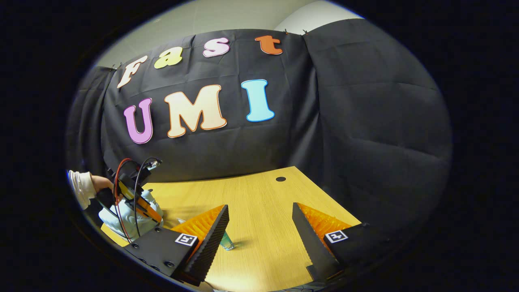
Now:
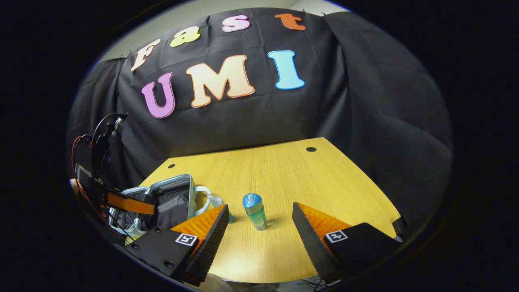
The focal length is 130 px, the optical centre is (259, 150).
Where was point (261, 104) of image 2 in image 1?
[233, 136]
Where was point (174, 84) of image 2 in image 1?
[153, 111]
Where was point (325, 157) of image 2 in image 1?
[294, 186]
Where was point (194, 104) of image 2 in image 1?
[169, 134]
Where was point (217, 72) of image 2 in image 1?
[192, 102]
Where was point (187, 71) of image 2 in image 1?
[165, 99]
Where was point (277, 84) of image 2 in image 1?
[248, 116]
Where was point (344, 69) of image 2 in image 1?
[316, 94]
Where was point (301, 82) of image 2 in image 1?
[271, 114]
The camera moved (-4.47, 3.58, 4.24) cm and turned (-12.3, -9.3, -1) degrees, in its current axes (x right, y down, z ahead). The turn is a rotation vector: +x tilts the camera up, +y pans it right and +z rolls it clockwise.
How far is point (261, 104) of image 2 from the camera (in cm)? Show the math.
In image 1: (233, 136)
Lens distortion: too large to triangulate
Estimated depth ≈ 68.2 cm
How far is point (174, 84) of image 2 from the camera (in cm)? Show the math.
In image 1: (153, 111)
Lens distortion: too large to triangulate
Estimated depth ≈ 58.3 cm
